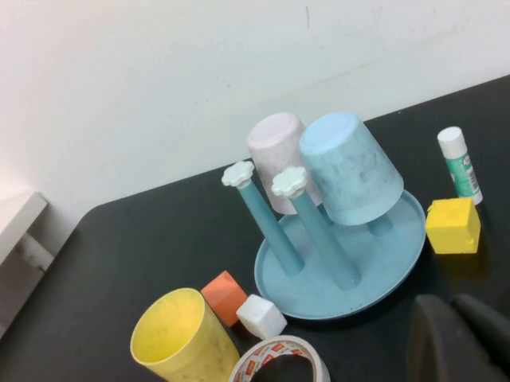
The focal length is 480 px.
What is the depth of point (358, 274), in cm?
40.4
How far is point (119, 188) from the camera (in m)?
0.808
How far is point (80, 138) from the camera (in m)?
0.754
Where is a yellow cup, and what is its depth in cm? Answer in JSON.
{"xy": [165, 333], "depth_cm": 40.5}
